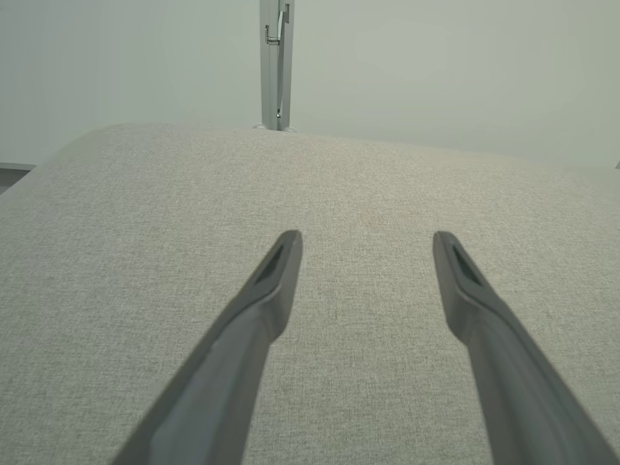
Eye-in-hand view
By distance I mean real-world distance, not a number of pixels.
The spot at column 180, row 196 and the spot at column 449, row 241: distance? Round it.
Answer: Roughly 29 cm.
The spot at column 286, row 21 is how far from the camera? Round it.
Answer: Roughly 64 cm.
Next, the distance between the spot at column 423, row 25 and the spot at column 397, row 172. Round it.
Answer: About 44 cm, straight-line.
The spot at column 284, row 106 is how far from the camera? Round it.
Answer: 75 cm or so.
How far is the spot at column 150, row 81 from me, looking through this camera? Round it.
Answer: I'd estimate 72 cm.
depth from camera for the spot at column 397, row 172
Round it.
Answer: Maybe 38 cm.
